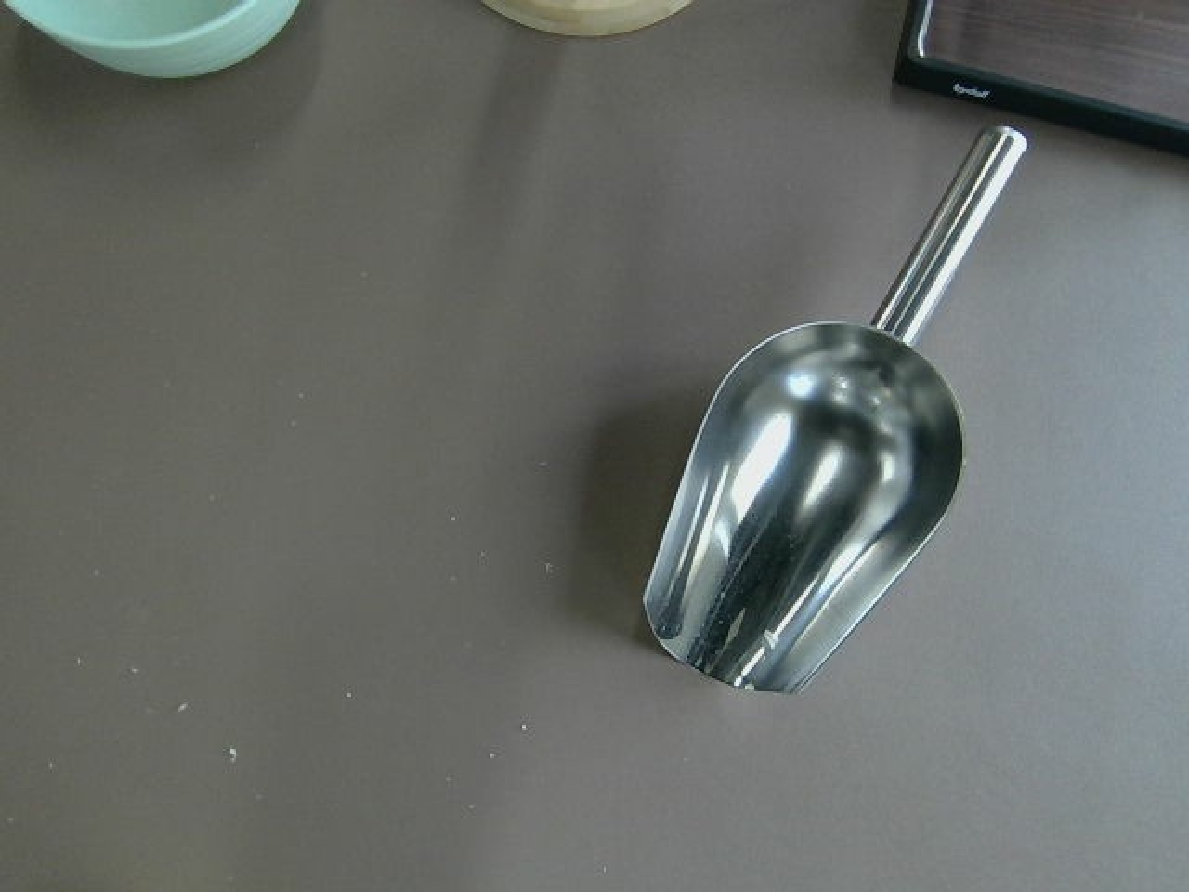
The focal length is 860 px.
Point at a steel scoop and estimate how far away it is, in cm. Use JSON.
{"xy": [810, 500], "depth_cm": 33.8}
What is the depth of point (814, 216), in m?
0.379
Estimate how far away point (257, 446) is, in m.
0.355
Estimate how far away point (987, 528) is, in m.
0.355
